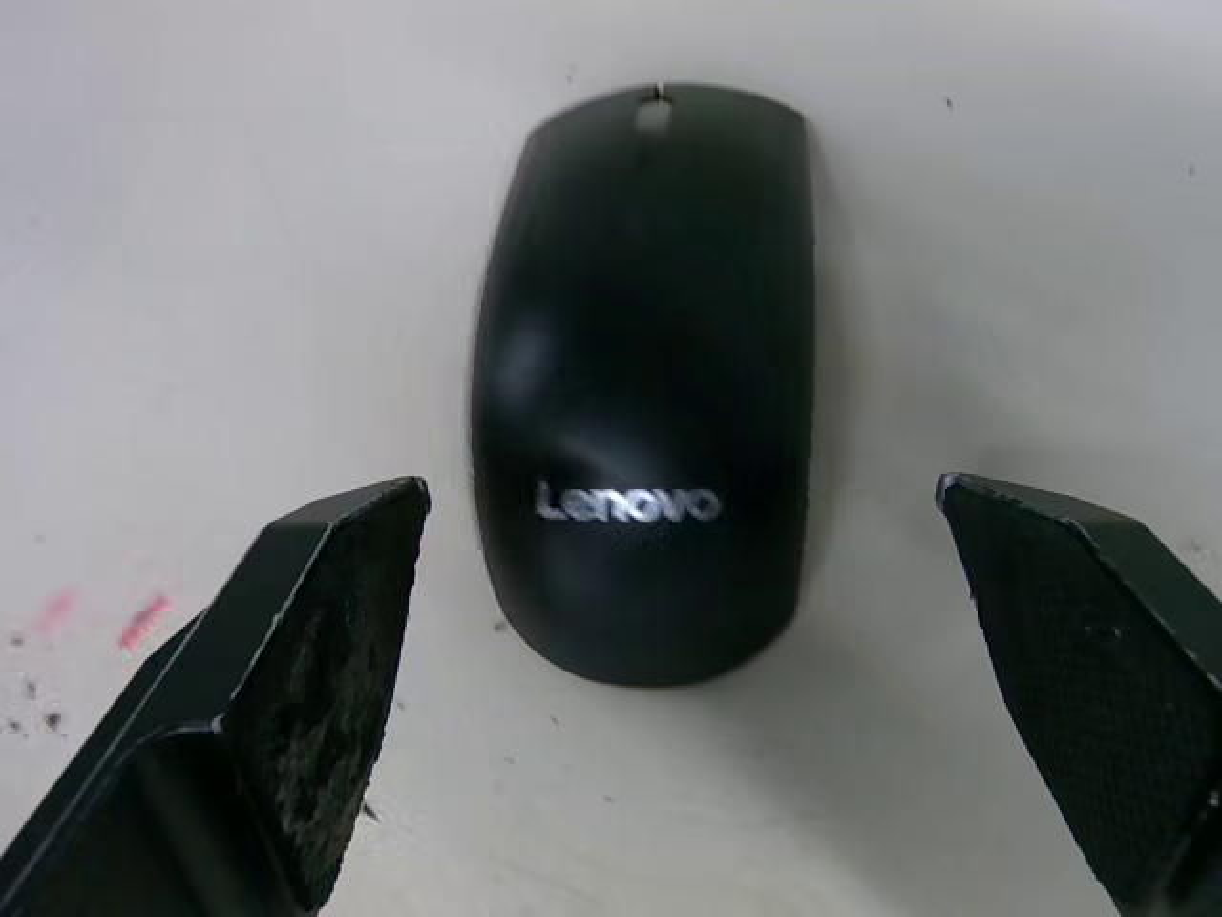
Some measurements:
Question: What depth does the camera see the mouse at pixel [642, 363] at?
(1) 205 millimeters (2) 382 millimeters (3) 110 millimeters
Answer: (3)

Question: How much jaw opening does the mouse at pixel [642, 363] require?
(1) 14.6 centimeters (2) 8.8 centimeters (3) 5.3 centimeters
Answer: (3)

